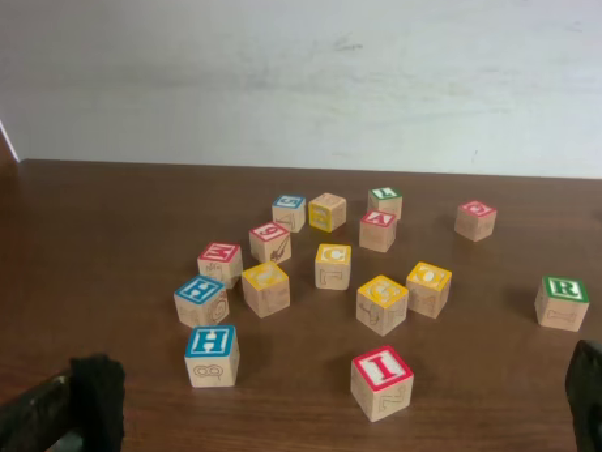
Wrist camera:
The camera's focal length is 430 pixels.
Input: A horizontal scan of the image sees the block at pixel 381,374 before the cube at pixel 210,355. At which edge, right or left, does the scan finish?
A. left B. right
Output: A
Input: Told to pick the object farther left in the photo, which should the robot choose: the block at pixel 381,374 or the cube at pixel 210,355?
A. the cube B. the block
Output: A
